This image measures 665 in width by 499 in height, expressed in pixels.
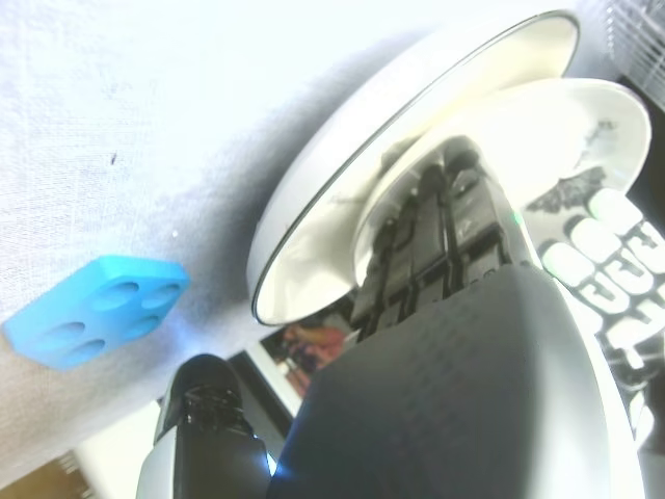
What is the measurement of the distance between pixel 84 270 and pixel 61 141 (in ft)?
0.128

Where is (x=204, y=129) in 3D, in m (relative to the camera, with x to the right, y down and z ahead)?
(-0.034, -0.030, 0.076)

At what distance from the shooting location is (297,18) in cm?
7.0

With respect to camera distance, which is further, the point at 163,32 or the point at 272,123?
the point at 272,123

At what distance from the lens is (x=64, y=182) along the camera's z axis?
6.3 cm

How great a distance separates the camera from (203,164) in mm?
85

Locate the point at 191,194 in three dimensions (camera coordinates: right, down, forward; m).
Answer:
(-0.043, -0.019, 0.091)

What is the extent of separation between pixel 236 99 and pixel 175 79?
0.050ft

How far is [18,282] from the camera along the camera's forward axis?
0.073 meters

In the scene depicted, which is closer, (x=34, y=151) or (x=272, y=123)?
(x=34, y=151)

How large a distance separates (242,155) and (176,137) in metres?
0.021

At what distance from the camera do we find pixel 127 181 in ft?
0.238

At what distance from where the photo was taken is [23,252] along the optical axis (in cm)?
6.8

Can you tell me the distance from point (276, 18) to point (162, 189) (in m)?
0.046

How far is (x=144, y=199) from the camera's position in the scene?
8.0cm

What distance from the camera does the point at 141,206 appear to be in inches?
3.20

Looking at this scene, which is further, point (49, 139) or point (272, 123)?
point (272, 123)

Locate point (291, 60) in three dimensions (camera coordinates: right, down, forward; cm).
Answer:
(-1.5, -4.7, 7.8)

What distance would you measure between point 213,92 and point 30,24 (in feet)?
0.101

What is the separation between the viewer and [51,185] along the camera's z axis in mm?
62
